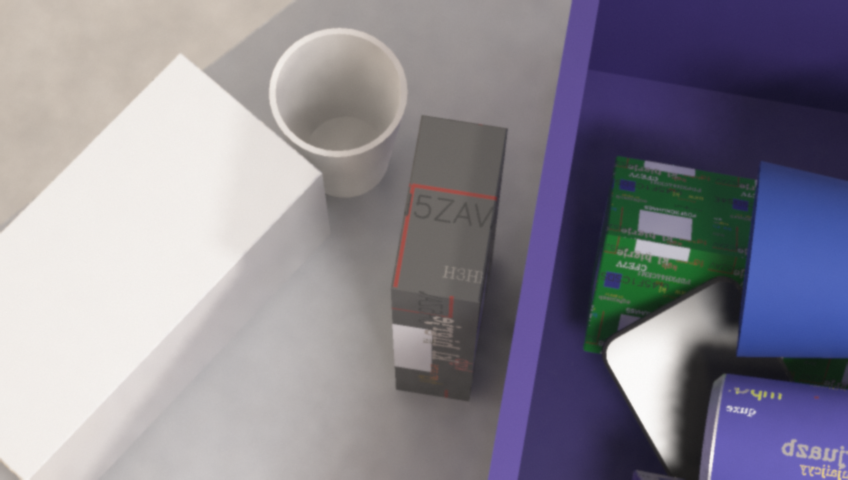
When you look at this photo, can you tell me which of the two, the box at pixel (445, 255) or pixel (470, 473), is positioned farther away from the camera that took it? That's pixel (470, 473).
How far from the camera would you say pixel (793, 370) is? Depth: 98.4 centimeters.
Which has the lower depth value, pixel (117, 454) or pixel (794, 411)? Should be pixel (794, 411).
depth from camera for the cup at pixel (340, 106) It's 106.7 centimeters away.
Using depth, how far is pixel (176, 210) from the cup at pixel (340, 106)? About 14.1 centimeters apart.
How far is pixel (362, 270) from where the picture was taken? Its depth is about 105.7 centimeters.
